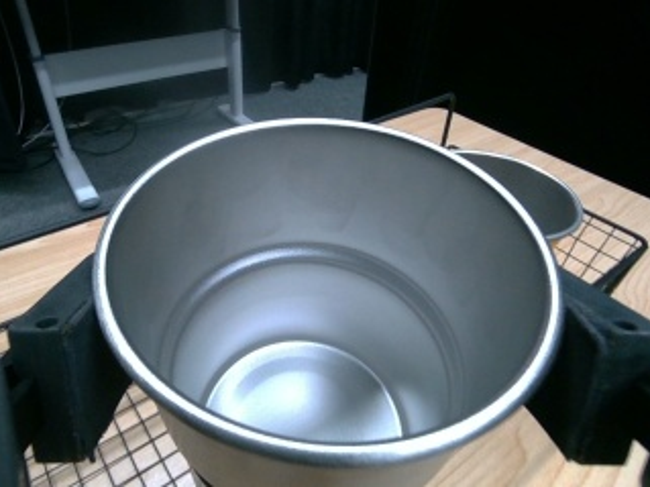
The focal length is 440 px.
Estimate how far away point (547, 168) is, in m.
0.469
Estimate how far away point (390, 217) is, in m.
0.097
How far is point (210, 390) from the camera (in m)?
0.114
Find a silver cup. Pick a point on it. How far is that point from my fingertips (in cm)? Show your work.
Where the fingertips would meet: at (304, 272), depth ≈ 11.4 cm
Silver cup: at (325, 304), depth ≈ 11.7 cm
Ahead = object depth - fingertip depth = 11.7 - 11.4 = 0.3 cm
Right of the fingertips ≈ 0.6 cm
Down from the fingertips ≈ 0.9 cm
Total distance = √(ahead² + right² + down²) = √(0.3² + 0.6² + 0.9²) = 1.1 cm
